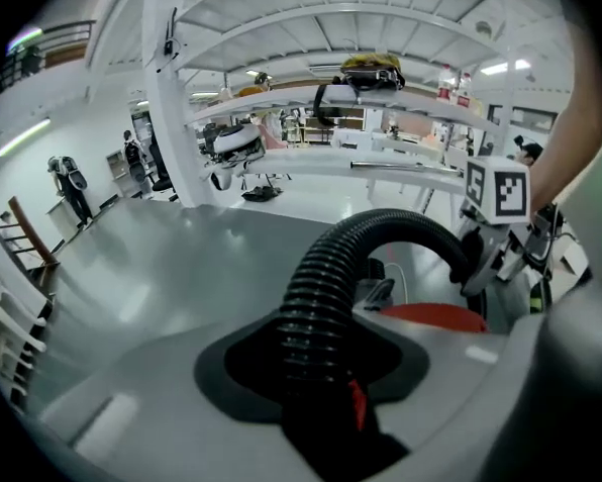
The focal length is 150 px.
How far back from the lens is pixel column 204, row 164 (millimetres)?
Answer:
The camera is 1098 millimetres from pixel column 204, row 164.
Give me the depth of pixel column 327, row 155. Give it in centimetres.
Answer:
About 93.6 centimetres from the camera.
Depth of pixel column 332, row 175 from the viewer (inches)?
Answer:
Pixel column 332, row 175 sits about 30.1 inches away.
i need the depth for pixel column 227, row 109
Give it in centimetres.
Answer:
Approximately 66.2 centimetres.
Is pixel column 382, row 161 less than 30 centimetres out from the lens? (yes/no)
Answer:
no
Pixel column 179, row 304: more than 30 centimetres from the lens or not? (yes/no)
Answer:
yes
